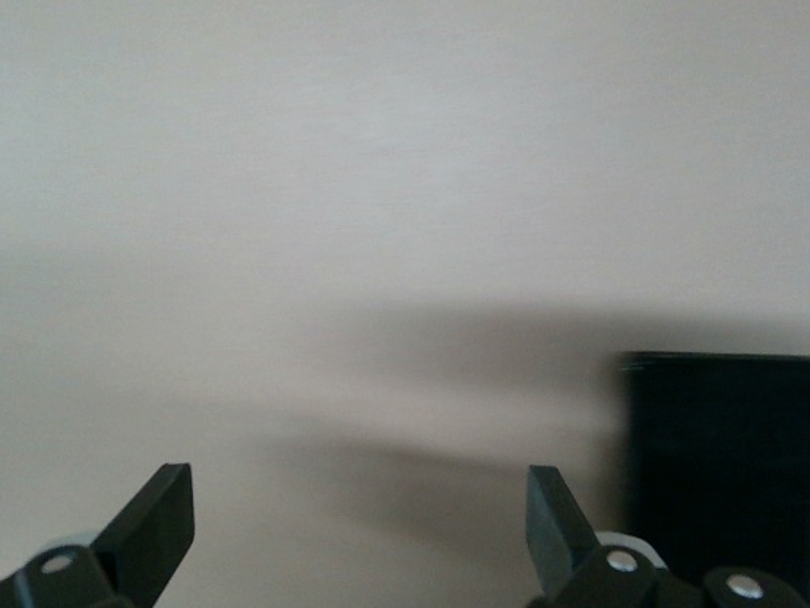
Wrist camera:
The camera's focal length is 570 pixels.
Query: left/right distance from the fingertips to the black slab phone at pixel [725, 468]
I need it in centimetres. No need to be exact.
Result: 12 cm to the right
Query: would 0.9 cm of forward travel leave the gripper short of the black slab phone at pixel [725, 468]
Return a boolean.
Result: true
